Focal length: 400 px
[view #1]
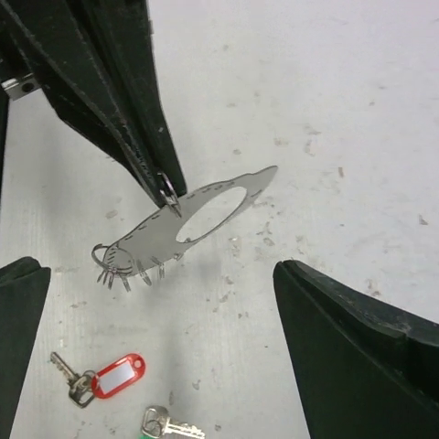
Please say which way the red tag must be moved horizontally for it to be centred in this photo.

Right

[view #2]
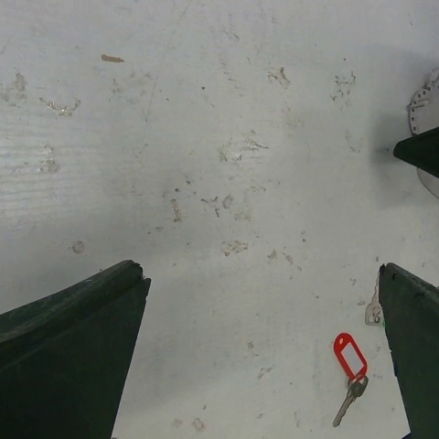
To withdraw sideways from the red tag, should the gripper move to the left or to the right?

Left

